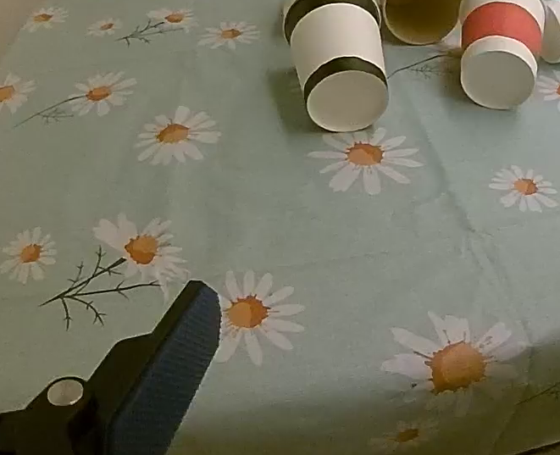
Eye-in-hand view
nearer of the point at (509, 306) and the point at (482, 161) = point at (509, 306)
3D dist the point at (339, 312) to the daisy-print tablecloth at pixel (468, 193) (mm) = 112
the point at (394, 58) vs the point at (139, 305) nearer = point at (139, 305)
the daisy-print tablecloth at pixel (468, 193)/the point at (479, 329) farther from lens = daisy-print tablecloth at pixel (468, 193)
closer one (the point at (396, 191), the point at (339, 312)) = point at (339, 312)
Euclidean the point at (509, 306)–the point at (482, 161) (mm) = 111
